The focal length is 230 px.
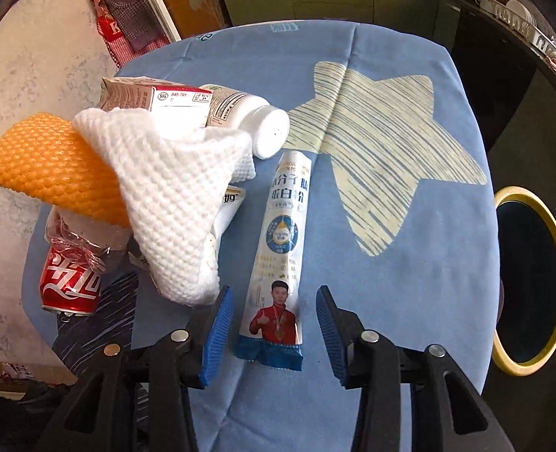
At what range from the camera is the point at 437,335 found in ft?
0.364

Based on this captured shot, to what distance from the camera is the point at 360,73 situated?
0.210 meters

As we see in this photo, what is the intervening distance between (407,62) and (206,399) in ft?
1.281

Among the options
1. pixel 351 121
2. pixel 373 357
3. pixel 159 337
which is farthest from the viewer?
pixel 351 121

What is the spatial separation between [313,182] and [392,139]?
0.084 m

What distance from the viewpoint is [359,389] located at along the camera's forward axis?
0.108 m

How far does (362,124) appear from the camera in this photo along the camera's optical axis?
180 mm

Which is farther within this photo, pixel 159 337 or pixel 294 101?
pixel 294 101

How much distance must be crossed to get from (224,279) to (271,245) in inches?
1.73

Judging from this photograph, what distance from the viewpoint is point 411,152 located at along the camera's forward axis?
163 millimetres

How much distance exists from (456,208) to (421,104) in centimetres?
12.2

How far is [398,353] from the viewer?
64 millimetres

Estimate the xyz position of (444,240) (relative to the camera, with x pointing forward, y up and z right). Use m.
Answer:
(0.133, -0.009, 0.118)

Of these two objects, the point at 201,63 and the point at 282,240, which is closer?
the point at 282,240

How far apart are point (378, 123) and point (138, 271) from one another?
0.783 ft

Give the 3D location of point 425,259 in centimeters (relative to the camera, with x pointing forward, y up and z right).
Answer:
(13.1, -2.1, 9.8)

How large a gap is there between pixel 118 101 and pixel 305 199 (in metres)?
0.162

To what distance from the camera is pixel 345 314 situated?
93 millimetres

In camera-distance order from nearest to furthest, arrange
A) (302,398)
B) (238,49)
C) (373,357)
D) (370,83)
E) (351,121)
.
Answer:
(373,357) → (302,398) → (351,121) → (370,83) → (238,49)

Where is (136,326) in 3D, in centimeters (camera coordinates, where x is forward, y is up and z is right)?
(14.4, -7.7, -11.0)

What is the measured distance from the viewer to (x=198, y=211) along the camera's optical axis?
85mm

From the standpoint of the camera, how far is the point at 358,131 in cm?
17.7

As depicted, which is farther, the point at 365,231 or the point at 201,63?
the point at 201,63
